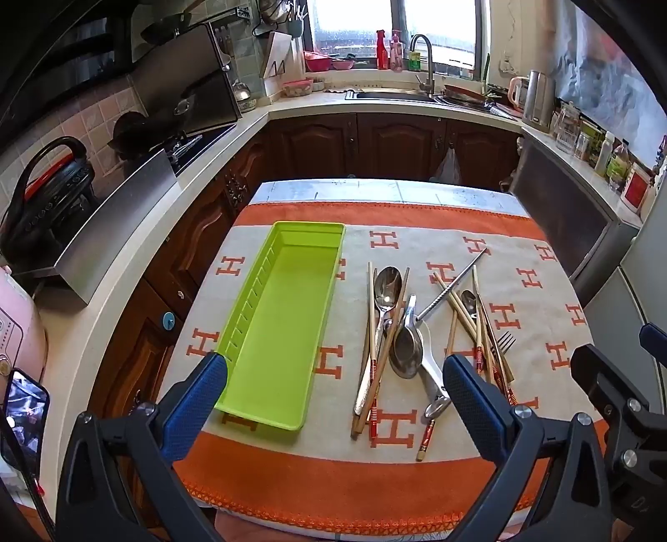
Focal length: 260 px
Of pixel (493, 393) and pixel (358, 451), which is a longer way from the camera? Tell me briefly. I'd go with pixel (358, 451).
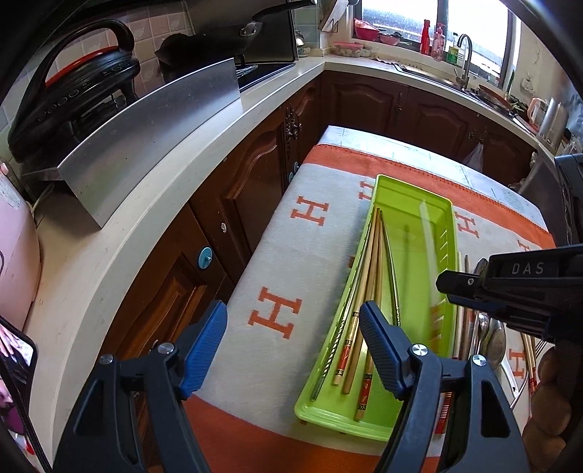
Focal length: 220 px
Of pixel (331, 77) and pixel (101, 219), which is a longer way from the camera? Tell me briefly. I'd go with pixel (331, 77).
